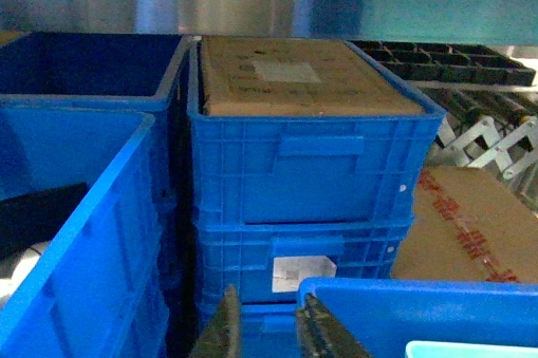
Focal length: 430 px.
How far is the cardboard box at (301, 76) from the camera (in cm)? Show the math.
Actual span: about 28.3 cm
Edge pixels: (203, 76), (381, 76)
Apparent span = 381 - 203 = 178 px
Depth = focal length * actual span / apparent span = 430 * 28.3 / 178 = 68.4 cm
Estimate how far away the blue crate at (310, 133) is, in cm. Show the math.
Actual span: about 30.6 cm
Edge pixels: (193, 136), (436, 131)
Apparent span = sqrt((436 - 193)^2 + (136 - 131)^2) = 243 px
Depth = focal length * actual span / apparent span = 430 * 30.6 / 243 = 54.1 cm
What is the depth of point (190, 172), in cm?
60.3
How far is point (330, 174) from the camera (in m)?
0.555
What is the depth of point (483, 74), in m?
1.082
